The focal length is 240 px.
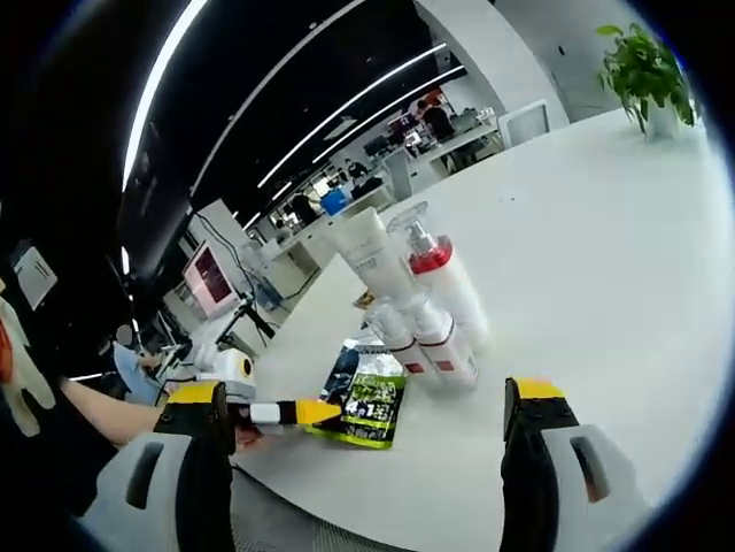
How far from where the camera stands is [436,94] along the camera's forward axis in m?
4.43

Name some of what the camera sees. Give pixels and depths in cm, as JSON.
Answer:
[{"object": "pouch", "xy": [365, 397], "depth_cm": 27.0}, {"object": "bottles", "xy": [431, 305], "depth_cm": 17.4}]

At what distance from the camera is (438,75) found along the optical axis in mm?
4109

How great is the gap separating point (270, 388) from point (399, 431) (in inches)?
13.28

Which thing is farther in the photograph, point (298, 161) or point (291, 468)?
point (298, 161)

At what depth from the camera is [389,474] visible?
6.89 inches

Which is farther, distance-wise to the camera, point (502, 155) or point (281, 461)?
point (502, 155)

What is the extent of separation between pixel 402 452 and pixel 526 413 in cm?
17.8

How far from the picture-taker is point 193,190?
129.16 inches

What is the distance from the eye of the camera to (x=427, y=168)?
2.18m

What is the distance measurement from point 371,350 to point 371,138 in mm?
5751

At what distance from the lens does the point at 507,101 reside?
170.2 centimetres

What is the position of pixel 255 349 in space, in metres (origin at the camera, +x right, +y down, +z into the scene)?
(-1.007, 0.669, 2.029)

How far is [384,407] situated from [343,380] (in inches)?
3.03

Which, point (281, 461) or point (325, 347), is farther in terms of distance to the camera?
point (325, 347)

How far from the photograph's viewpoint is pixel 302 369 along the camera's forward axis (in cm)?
44.1

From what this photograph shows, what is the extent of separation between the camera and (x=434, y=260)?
7.74 inches

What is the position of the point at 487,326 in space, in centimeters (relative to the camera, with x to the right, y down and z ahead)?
(13.4, 5.3, 23.6)
